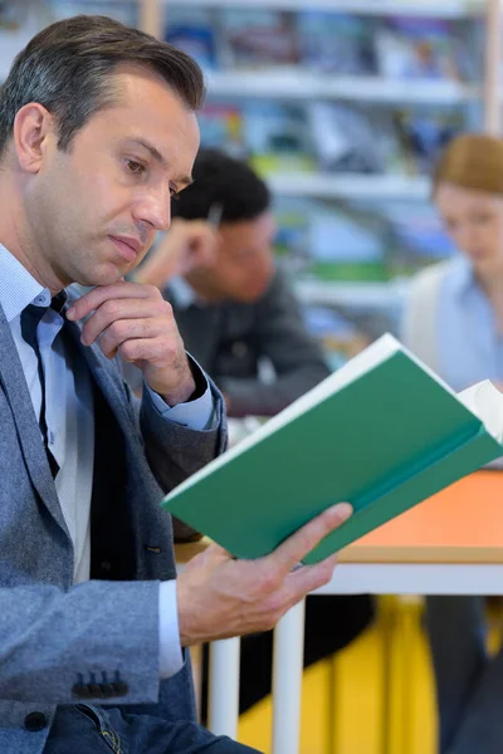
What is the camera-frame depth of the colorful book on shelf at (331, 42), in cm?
715.0
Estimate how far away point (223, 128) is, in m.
7.10
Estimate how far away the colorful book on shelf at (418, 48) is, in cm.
723.1
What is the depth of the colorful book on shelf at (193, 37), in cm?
704.9
